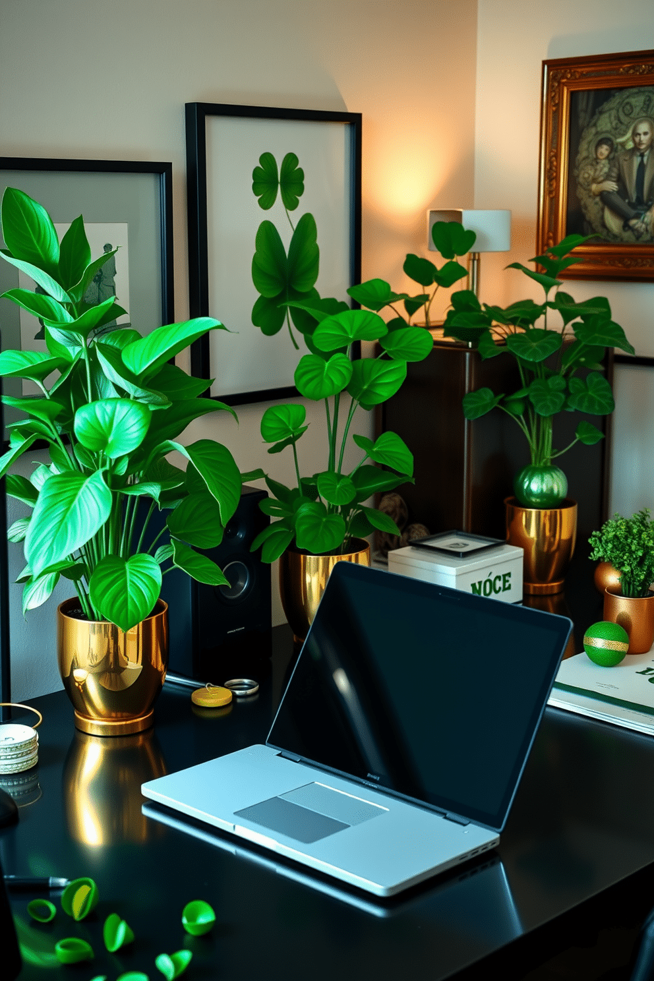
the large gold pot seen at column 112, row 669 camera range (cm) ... 205.4
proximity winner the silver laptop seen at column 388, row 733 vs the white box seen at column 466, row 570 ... silver laptop
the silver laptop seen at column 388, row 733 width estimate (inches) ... 12.3
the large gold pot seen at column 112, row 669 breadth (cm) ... 12.7
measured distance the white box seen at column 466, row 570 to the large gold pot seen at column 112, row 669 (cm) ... 61.7
